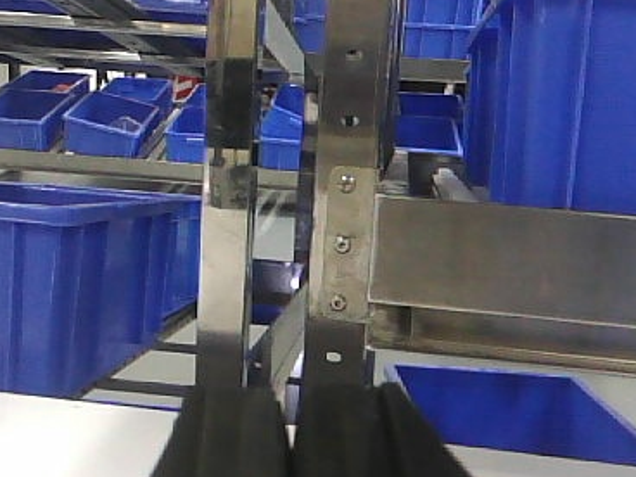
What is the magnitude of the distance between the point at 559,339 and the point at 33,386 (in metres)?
0.420

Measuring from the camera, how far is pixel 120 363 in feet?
2.822

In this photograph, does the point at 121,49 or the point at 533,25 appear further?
the point at 121,49

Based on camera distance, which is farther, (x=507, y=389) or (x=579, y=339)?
(x=507, y=389)

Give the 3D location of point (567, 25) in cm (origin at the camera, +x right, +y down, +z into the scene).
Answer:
(15.1, -13.0, 52.4)

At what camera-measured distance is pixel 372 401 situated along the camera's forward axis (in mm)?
109

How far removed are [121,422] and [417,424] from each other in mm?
531

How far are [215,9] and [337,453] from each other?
22.04 inches

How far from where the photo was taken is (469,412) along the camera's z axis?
1219 mm

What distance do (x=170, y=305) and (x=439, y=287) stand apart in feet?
1.797

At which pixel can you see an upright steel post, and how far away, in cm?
[351, 94], 64.8 cm

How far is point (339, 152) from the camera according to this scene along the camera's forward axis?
66.1cm

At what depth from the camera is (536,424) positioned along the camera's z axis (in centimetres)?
119.2

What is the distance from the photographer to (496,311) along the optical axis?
1.775ft

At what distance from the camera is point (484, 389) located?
3.975 feet

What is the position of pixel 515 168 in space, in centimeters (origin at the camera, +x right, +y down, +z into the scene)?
(12.7, -4.5, 55.4)

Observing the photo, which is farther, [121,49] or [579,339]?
[121,49]

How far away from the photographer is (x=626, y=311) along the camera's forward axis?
0.536 meters
